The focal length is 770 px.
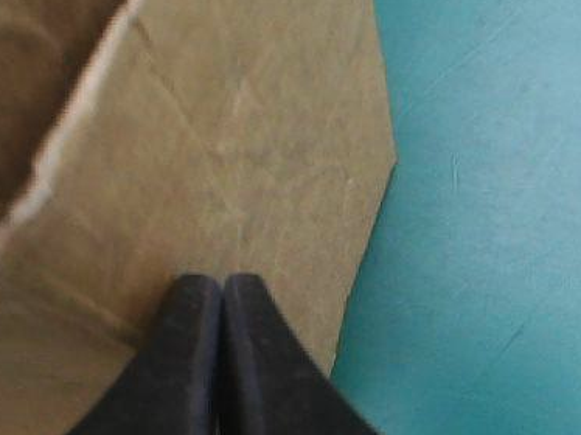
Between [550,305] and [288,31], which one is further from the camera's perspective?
[550,305]

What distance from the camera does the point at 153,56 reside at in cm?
9.7

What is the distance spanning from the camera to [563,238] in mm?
260

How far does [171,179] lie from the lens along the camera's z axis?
11.2 cm

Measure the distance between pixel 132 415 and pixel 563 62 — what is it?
22.9 centimetres

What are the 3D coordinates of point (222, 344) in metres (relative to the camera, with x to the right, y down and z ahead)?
(-0.009, 0.016, 0.103)

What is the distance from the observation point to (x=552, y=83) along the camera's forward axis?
268 millimetres

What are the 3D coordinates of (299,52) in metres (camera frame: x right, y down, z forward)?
(0.002, -0.032, 0.147)

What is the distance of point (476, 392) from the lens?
26.0 cm

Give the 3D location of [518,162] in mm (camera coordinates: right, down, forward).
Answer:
(76, -19, 267)

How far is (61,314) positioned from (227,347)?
0.071ft

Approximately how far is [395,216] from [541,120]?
5.8cm

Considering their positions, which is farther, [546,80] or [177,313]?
[546,80]

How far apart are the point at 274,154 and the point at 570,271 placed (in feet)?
0.470

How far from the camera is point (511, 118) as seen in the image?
27.0cm

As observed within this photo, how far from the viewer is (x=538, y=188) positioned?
0.264 meters

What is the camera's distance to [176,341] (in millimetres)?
97

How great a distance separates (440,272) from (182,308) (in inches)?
6.88

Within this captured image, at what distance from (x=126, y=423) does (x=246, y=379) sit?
1.6cm

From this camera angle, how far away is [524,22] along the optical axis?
0.273 meters

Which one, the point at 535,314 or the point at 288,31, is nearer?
the point at 288,31
